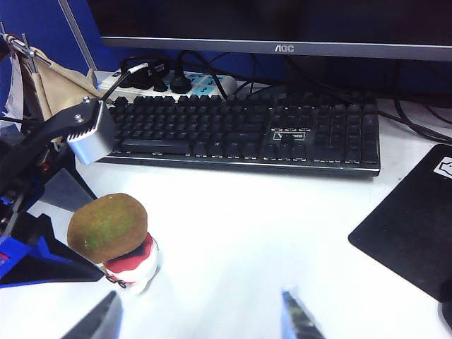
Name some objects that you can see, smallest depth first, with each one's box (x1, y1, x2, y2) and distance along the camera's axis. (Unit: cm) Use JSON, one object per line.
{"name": "red and white figurine", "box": [103, 232, 159, 294], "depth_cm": 31.0}
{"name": "computer monitor", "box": [88, 0, 452, 61], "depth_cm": 33.3}
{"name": "black mouse pad", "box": [348, 145, 452, 302], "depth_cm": 34.1}
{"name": "black keyboard", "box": [100, 93, 380, 176], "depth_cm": 43.1}
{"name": "beige fabric bag", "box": [17, 47, 102, 121], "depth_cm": 49.8}
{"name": "black power plug", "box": [170, 63, 192, 94], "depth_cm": 57.0}
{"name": "black power plug", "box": [150, 66, 167, 93], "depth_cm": 59.1}
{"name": "white power strip", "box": [98, 71, 237, 102], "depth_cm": 59.2}

